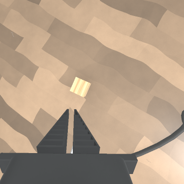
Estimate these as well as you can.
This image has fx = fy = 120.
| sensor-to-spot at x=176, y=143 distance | 200 millimetres |
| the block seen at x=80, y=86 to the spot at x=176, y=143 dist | 166 millimetres |
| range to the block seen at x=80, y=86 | 182 millimetres |
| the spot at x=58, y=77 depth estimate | 208 millimetres |
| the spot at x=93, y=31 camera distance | 202 millimetres |
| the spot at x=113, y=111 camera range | 204 millimetres |
